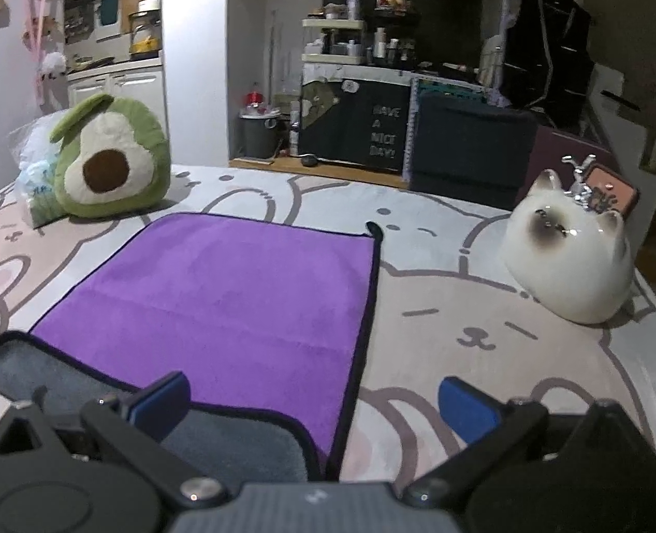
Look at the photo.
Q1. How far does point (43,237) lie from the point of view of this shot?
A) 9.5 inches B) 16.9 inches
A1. B)

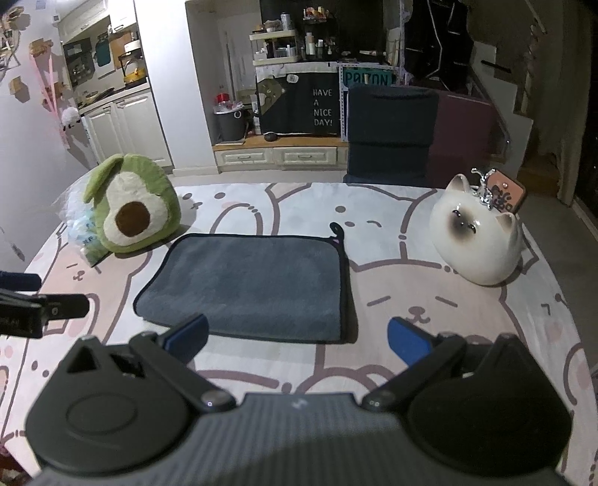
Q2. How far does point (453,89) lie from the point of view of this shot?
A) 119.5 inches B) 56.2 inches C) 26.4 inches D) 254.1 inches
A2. B)

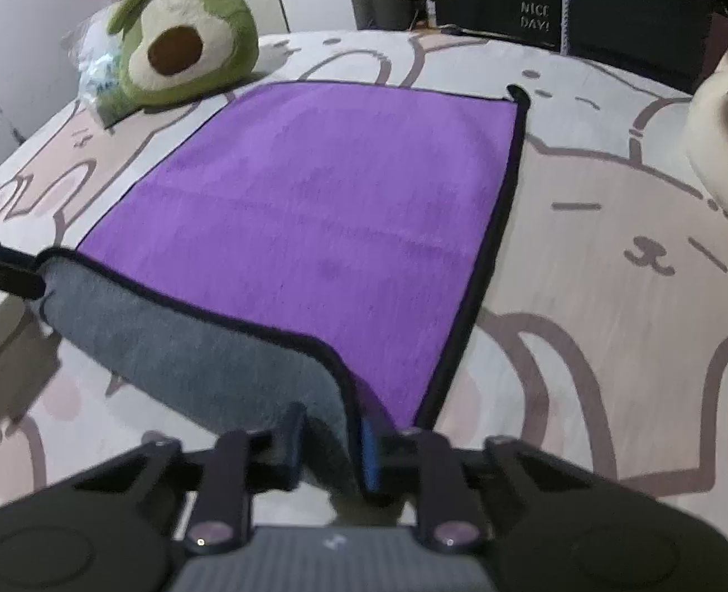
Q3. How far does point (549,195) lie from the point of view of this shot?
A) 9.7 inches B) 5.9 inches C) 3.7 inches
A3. A)

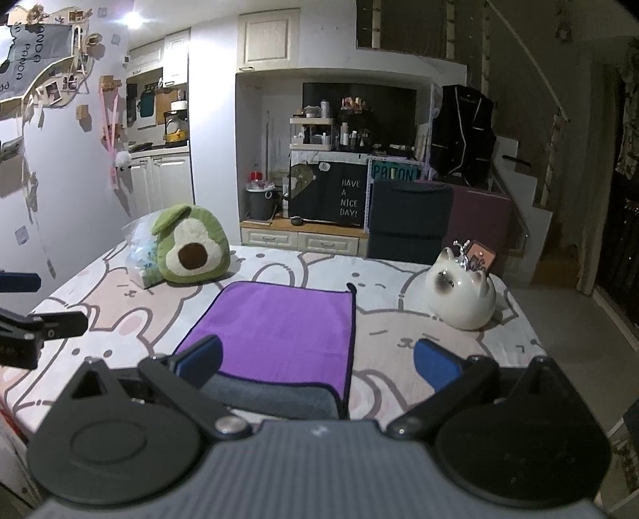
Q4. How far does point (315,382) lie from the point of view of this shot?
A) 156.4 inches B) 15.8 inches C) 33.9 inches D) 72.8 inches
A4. B)

